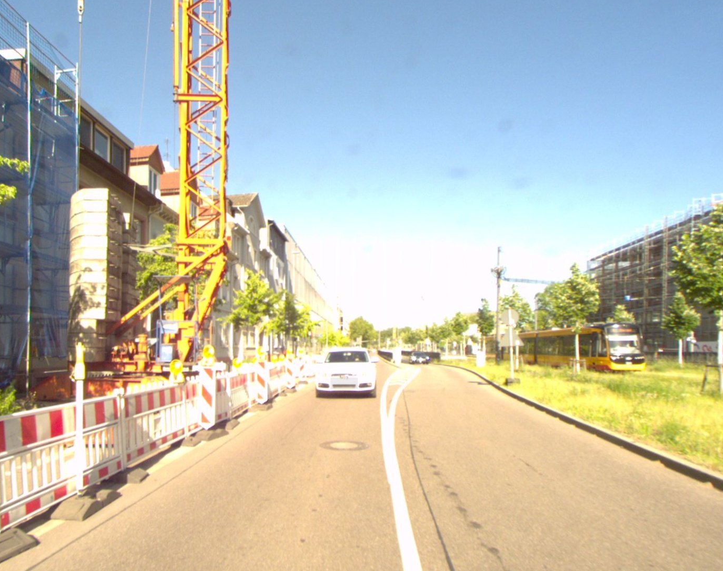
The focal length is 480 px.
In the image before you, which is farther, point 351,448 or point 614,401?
point 614,401

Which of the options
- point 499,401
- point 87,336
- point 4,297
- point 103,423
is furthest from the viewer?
point 499,401

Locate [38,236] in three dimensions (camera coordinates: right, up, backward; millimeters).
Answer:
(-8625, 1393, -11568)

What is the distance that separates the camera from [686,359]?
47.2 metres

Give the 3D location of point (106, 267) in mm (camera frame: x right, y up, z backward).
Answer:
(-5757, 462, -9956)

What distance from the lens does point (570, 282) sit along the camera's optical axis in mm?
26493

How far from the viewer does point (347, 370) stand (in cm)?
1565

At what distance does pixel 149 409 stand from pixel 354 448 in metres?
3.66

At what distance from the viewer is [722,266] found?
52.7 feet

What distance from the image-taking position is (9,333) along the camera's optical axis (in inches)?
475

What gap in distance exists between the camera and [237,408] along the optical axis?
10.1m

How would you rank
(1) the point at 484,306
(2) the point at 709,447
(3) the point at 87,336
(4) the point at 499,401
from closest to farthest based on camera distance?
(2) the point at 709,447, (3) the point at 87,336, (4) the point at 499,401, (1) the point at 484,306

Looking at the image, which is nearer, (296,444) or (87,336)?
(296,444)

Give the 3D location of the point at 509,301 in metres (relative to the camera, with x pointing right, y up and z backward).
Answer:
(9.85, -1.33, -36.53)

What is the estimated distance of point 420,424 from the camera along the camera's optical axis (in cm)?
1086

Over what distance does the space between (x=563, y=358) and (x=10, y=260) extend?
129ft

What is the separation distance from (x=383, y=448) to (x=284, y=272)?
169 ft

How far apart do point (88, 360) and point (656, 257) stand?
307 feet

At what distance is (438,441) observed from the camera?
888 centimetres

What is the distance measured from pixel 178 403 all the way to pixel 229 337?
1118 inches

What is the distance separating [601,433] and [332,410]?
20.4ft

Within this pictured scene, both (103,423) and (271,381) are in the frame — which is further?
(271,381)

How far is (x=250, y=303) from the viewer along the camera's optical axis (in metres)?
27.4
